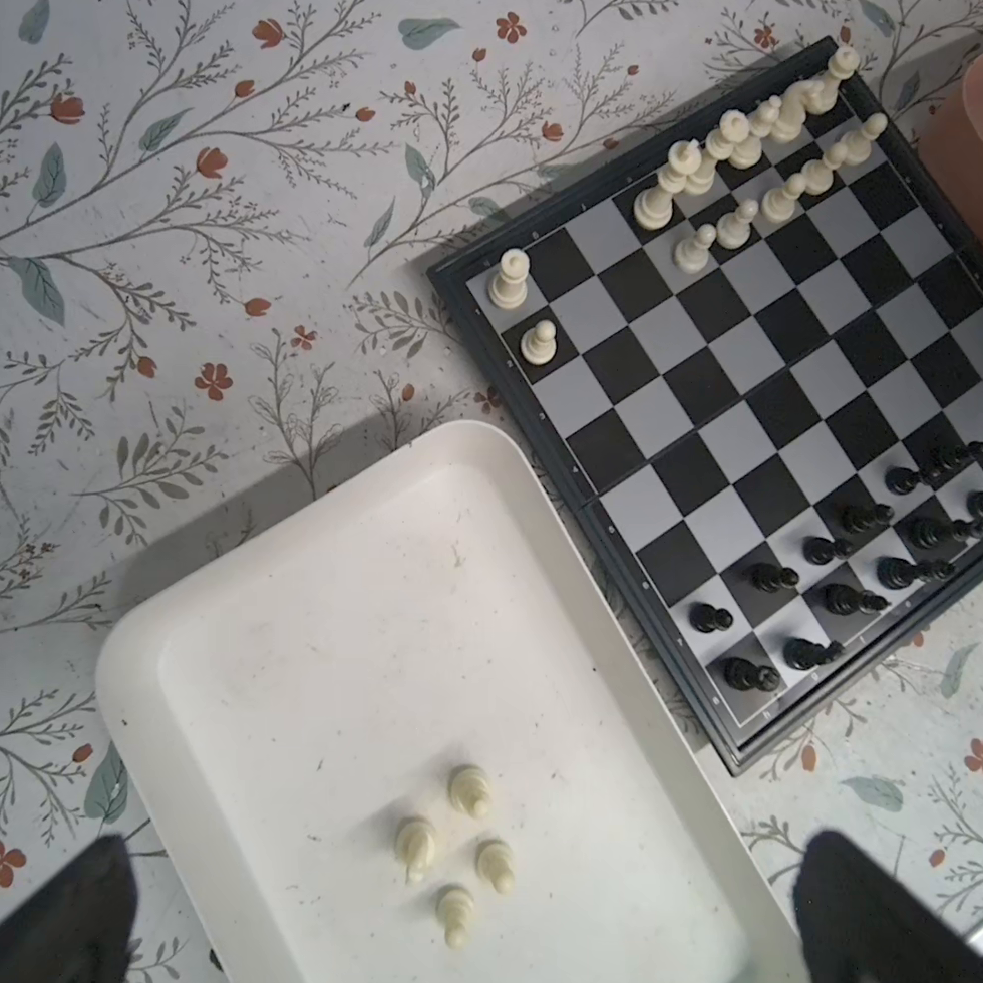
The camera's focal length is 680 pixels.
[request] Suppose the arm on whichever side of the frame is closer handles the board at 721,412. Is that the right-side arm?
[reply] Yes
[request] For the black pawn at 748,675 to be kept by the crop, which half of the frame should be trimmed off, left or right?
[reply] Left
